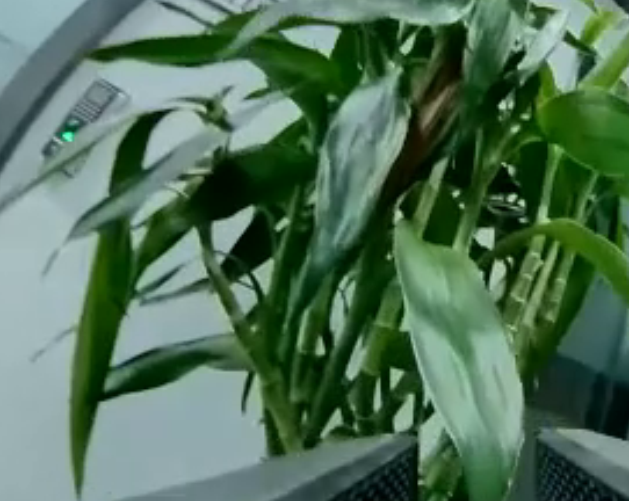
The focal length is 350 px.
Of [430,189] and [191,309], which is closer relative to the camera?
[430,189]

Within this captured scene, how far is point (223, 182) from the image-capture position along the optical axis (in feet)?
0.808

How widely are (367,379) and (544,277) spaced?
20.7cm

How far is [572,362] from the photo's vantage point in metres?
0.839

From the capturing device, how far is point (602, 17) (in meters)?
0.346

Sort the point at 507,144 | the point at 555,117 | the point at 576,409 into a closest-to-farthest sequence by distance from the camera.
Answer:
the point at 555,117 < the point at 507,144 < the point at 576,409

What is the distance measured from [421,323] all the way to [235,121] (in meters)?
0.147

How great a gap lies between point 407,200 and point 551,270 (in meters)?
0.181

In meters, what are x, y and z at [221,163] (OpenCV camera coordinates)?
(-0.063, -0.056, 0.248)

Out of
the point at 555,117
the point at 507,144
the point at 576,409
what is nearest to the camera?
the point at 555,117

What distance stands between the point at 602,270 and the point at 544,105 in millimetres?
149

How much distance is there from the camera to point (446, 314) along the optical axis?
5.32 inches

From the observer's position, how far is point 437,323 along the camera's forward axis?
5.19 inches

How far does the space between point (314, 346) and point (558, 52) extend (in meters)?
1.297

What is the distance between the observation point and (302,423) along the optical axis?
0.292 metres

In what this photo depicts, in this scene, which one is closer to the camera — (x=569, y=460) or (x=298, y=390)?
(x=569, y=460)

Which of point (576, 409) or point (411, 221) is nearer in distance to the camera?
point (411, 221)

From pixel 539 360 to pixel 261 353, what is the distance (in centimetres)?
26.2

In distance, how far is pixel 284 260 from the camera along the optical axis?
35.9 centimetres

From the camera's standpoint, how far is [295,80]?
32.8cm

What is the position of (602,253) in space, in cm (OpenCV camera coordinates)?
(17.2, 0.1, 16.5)

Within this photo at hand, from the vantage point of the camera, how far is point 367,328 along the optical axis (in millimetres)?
249

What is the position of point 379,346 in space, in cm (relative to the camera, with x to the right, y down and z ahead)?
(4.0, 6.4, 23.0)
